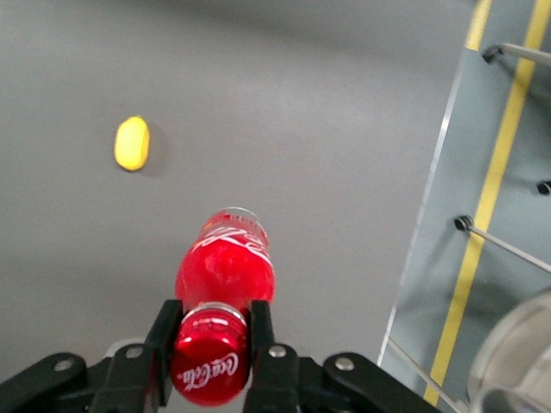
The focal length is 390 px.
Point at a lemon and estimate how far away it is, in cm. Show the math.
Position in the image: (132, 142)
Edges: (132, 116), (132, 171)
Span in pixels = 171 - 116 = 55 px
Real span ≈ 8.9 cm
Distance = focal length * real span / span in pixels = 390 * 8.9 / 55 = 63.1 cm
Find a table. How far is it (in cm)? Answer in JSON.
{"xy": [31, 70], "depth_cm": 64.5}
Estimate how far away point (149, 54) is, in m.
0.644
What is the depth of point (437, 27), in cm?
64.0
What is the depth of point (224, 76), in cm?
64.6
